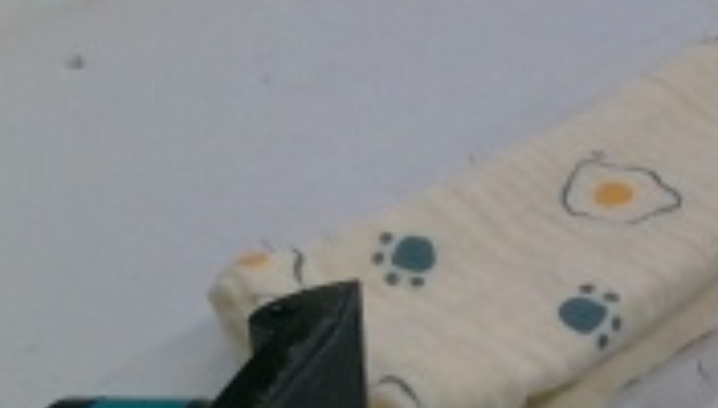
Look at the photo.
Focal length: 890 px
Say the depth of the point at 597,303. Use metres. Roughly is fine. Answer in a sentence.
The distance between the lens and the point at 597,303 is 0.19 m.

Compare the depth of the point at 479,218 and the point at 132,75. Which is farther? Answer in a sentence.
Ranking the point at 479,218 and the point at 132,75 by depth, the farther comes out as the point at 132,75.

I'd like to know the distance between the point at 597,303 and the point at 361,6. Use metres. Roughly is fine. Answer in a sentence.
The segment joining the point at 597,303 and the point at 361,6 has a length of 0.17 m.

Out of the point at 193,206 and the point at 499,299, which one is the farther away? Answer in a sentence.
Of the point at 193,206 and the point at 499,299, the one farther from the camera is the point at 193,206.

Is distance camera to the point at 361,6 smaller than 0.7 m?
Yes.

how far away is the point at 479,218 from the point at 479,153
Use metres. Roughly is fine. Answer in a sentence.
The point at 479,153 and the point at 479,218 are 0.05 m apart.

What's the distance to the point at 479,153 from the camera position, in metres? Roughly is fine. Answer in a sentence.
The point at 479,153 lies at roughly 0.27 m from the camera.

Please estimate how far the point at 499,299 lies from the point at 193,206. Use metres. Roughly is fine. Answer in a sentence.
The distance separating the point at 499,299 and the point at 193,206 is roughly 0.10 m.

